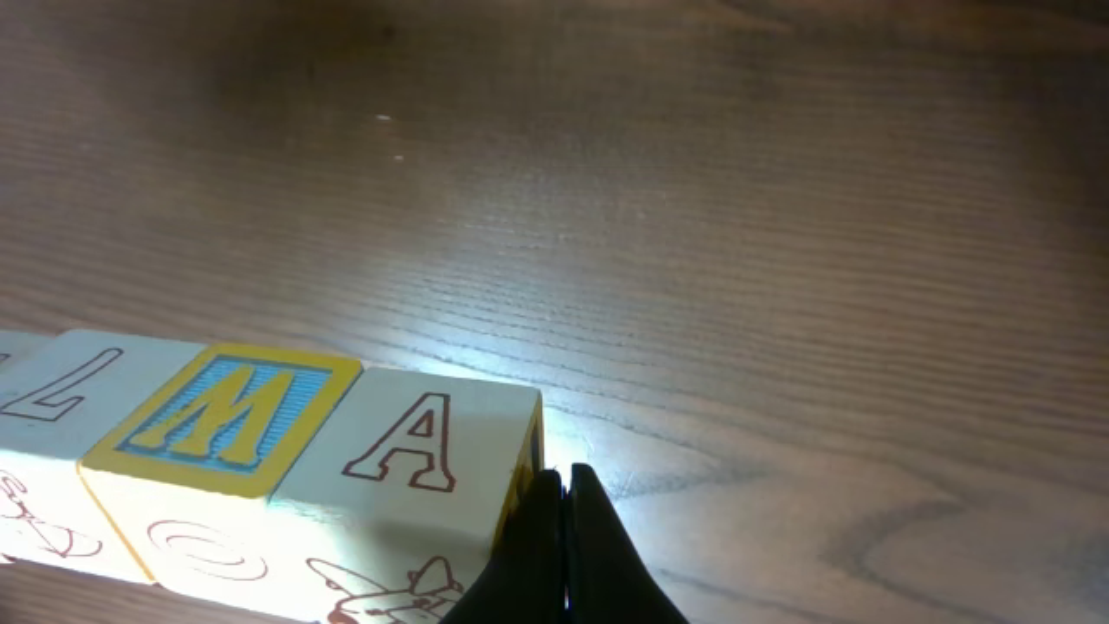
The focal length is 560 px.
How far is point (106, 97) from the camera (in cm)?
25.5
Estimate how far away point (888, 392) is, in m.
0.235
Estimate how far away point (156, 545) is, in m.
0.093
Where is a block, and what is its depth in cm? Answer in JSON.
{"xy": [182, 474], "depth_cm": 8.4}
